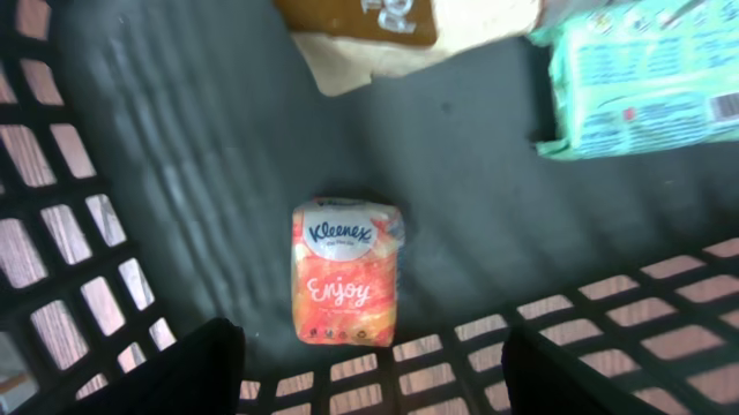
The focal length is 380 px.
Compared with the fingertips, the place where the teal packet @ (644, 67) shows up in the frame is higher.
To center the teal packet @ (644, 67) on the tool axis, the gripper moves 13.3 cm to the right and 5.5 cm up.
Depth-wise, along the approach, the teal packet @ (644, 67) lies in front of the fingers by 12.2 cm.
